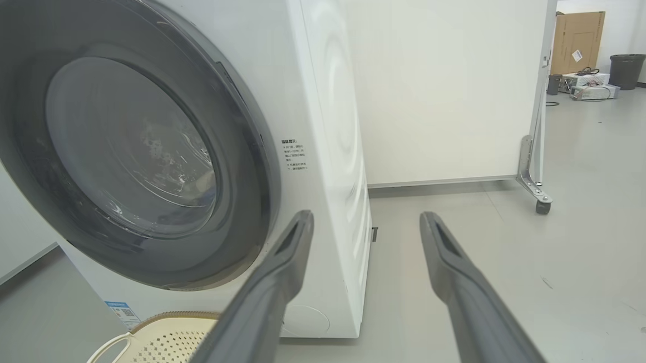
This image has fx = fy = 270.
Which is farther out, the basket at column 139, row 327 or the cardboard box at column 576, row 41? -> The cardboard box.
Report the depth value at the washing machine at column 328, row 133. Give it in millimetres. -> 431 mm.
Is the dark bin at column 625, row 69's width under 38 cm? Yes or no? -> Yes.
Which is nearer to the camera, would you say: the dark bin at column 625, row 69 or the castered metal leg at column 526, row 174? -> The castered metal leg.
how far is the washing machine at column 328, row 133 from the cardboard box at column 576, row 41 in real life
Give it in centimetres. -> 341.7 cm.
